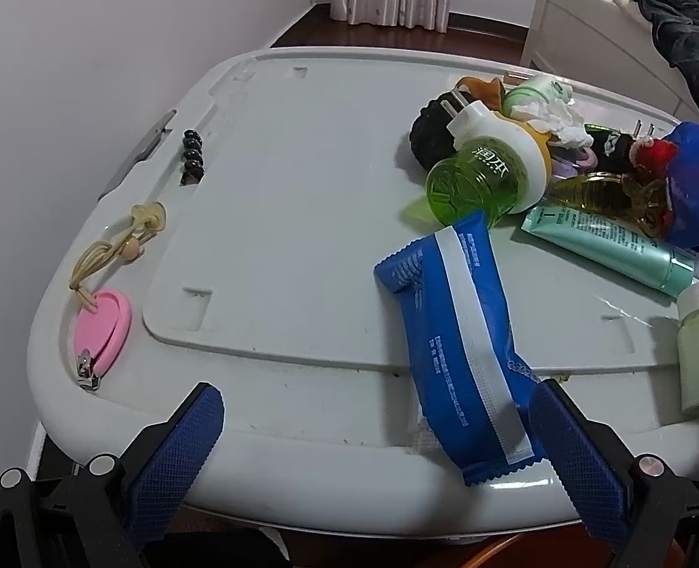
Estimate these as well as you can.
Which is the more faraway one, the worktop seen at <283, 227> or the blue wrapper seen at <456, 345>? The worktop is the farther one.
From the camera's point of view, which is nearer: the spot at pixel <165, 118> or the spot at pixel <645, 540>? The spot at pixel <645, 540> is nearer.
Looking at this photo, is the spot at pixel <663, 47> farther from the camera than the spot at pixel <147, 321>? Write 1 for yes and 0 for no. 1
